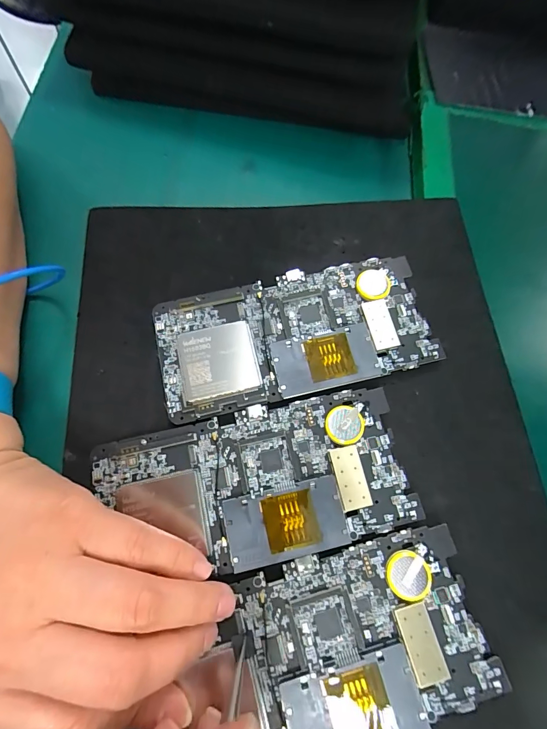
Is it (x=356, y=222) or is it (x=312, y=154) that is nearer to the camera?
(x=356, y=222)

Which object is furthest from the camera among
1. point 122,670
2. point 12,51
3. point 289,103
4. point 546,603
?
point 12,51

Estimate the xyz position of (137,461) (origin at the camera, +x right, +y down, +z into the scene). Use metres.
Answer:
(-0.070, 0.050, 0.183)

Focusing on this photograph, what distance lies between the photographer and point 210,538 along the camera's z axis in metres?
0.173

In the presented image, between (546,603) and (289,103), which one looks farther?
(289,103)

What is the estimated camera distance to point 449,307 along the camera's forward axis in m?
0.219

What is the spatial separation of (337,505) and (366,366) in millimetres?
74

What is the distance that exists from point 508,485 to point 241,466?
0.454 ft

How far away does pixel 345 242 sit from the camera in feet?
0.761

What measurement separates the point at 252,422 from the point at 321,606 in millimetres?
91

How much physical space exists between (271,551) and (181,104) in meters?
0.315

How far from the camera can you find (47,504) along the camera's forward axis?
13.5cm

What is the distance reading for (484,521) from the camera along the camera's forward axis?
0.179m

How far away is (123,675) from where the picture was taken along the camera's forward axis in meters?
0.119

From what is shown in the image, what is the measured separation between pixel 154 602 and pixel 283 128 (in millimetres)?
310

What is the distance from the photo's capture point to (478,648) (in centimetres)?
15.8

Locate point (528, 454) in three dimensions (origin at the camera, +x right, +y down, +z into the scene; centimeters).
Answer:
(13.5, 4.8, 18.9)

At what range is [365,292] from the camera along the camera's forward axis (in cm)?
21.1

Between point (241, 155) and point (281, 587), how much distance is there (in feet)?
0.928

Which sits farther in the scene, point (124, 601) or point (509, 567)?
point (509, 567)

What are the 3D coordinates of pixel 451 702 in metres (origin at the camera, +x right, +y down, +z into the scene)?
(0.076, 0.145, 0.153)

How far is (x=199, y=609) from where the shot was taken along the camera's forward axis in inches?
5.62

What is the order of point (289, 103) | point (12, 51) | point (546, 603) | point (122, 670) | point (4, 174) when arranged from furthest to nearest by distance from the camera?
point (12, 51)
point (289, 103)
point (4, 174)
point (546, 603)
point (122, 670)
